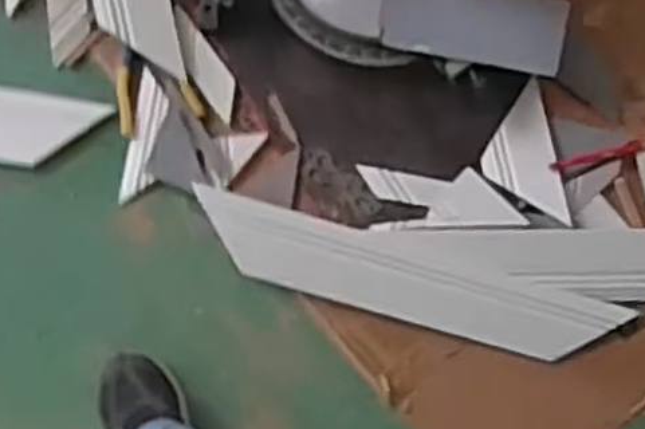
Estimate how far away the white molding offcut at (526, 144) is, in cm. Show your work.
Edge pixels: (530, 81), (565, 227)
True span ≈ 20.5 cm
Span in pixels = √((565 − 530)² + (227 − 81)²) = 150 px
Focal length ≈ 1010 px
Distance from the camera = focal length × true span ÷ span in pixels = 1010 × 20.5 ÷ 150 = 138.0 cm
